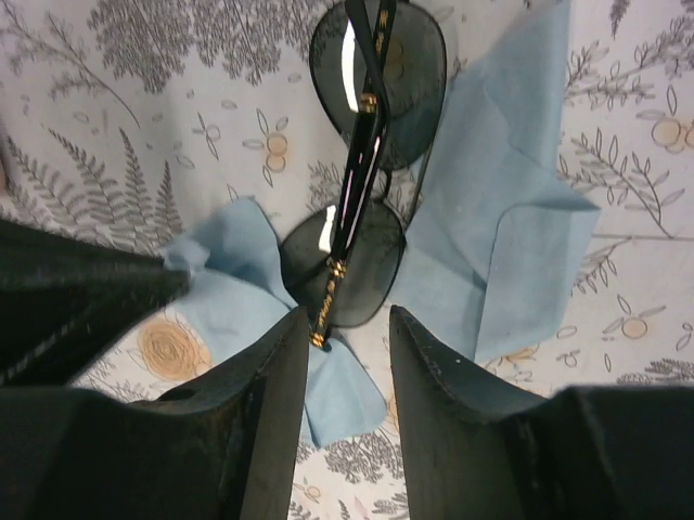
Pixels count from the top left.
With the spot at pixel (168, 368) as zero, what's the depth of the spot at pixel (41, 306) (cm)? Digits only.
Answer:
-10.9
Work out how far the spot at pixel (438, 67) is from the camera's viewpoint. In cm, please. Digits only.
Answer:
16.2
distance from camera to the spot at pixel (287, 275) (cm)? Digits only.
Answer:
20.5
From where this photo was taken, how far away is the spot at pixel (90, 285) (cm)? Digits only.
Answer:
14.4
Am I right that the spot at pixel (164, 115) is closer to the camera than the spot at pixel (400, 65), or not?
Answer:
No
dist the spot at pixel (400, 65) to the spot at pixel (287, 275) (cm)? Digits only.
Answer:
10.5
